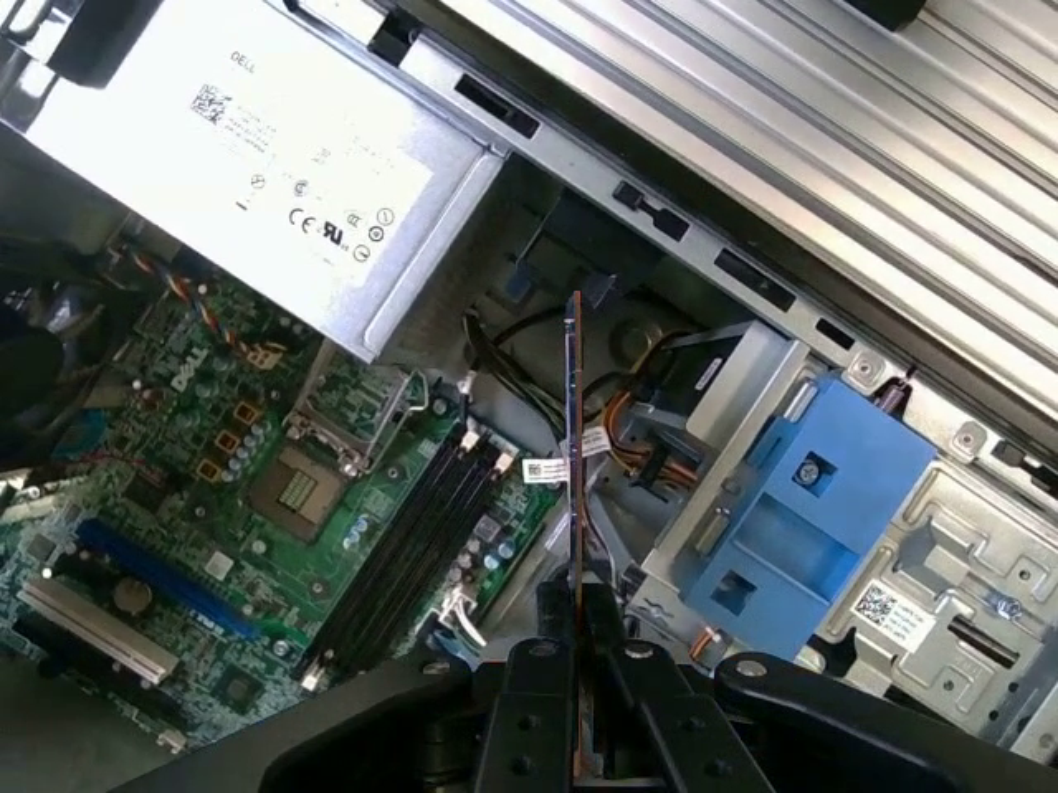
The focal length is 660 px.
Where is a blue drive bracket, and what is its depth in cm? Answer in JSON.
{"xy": [835, 471], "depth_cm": 19.6}
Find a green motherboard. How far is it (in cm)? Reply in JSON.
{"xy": [237, 494], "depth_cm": 34.8}
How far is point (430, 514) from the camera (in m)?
0.34
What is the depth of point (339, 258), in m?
0.20
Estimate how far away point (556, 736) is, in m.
0.09
